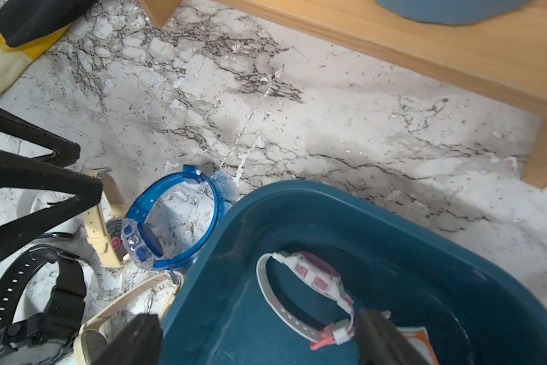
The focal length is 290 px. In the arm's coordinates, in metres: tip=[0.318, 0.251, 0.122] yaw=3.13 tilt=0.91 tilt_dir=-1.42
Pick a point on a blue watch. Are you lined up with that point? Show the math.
Blue watch: pixel (140, 241)
Where the gripper would land if lowered straight down: (281, 320)
Gap right in the picture ≈ -0.097 m
Gap up in the picture ≈ 0.046 m
Picture right, in the arm's axes = (cos(yaw), sin(yaw)) = (cos(3.13), sin(3.13)) = (-1.000, 0.012)
Picture up, in the arm's axes = (-sin(yaw), cos(yaw)) = (-0.012, -1.000)
Move = gap right × picture right + gap up × picture up = -0.097 × (-1.000, 0.012) + 0.046 × (-0.012, -1.000) = (0.096, -0.047) m
Goal = tip + move = (0.318, 0.251) + (0.096, -0.047) = (0.414, 0.204) m
Distance to move = √(0.096² + (-0.047)²) = 0.107 m
Lined up (within 0.02 m)? 0.107 ≥ 0.02, so no
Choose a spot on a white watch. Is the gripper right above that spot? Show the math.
White watch: pixel (314, 272)
Where the gripper would land if lowered straight down: (281, 320)
Gap right in the picture ≈ 0.022 m
Gap up in the picture ≈ 0.024 m
Picture right, in the arm's axes = (cos(yaw), sin(yaw)) = (cos(3.13), sin(3.13)) = (-1.000, 0.012)
Picture up, in the arm's axes = (-sin(yaw), cos(yaw)) = (-0.012, -1.000)
Move = gap right × picture right + gap up × picture up = 0.022 × (-1.000, 0.012) + 0.024 × (-0.012, -1.000) = (-0.022, -0.024) m
Goal = tip + move = (0.318, 0.251) + (-0.022, -0.024) = (0.296, 0.227) m
Distance to move = √((-0.022)² + (-0.024)²) = 0.033 m
Lined up (within 0.02 m)? 0.033 ≥ 0.02, so no
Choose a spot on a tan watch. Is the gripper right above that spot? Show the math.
Tan watch: pixel (91, 343)
Where the gripper would land if lowered straight down: (281, 320)
Gap right in the picture ≈ -0.130 m
Gap up in the picture ≈ -0.016 m
Picture right, in the arm's axes = (cos(yaw), sin(yaw)) = (cos(3.13), sin(3.13)) = (-1.000, 0.012)
Picture up, in the arm's axes = (-sin(yaw), cos(yaw)) = (-0.012, -1.000)
Move = gap right × picture right + gap up × picture up = -0.130 × (-1.000, 0.012) + (-0.016) × (-0.012, -1.000) = (0.130, 0.014) m
Goal = tip + move = (0.318, 0.251) + (0.130, 0.014) = (0.448, 0.265) m
Distance to move = √(0.130² + 0.014²) = 0.131 m
Lined up (within 0.02 m)? 0.131 ≥ 0.02, so no
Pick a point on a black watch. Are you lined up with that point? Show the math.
Black watch: pixel (16, 349)
Where the gripper would land if lowered straight down: (281, 320)
Gap right in the picture ≈ -0.166 m
Gap up in the picture ≈ -0.018 m
Picture right, in the arm's axes = (cos(yaw), sin(yaw)) = (cos(3.13), sin(3.13)) = (-1.000, 0.012)
Picture up, in the arm's axes = (-sin(yaw), cos(yaw)) = (-0.012, -1.000)
Move = gap right × picture right + gap up × picture up = -0.166 × (-1.000, 0.012) + (-0.018) × (-0.012, -1.000) = (0.166, 0.016) m
Goal = tip + move = (0.318, 0.251) + (0.166, 0.016) = (0.484, 0.267) m
Distance to move = √(0.166² + 0.016²) = 0.167 m
Lined up (within 0.02 m)? 0.167 ≥ 0.02, so no
